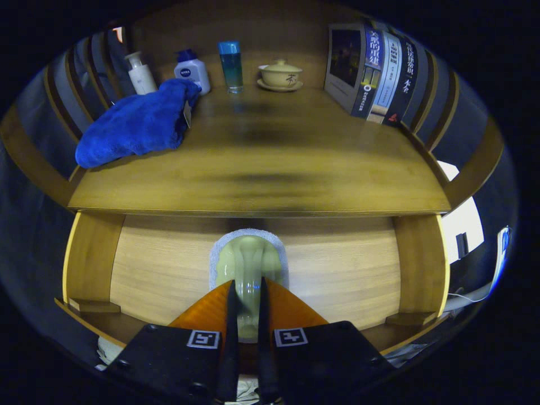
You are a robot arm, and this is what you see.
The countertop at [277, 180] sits 172 millimeters from the camera.
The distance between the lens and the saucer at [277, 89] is 273 millimeters.
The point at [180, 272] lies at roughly 218 millimeters from the camera.
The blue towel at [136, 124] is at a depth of 144 millimeters.
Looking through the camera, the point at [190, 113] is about 243 millimeters away.
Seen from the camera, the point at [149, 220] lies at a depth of 260 millimeters.
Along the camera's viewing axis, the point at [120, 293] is 184 millimeters out.
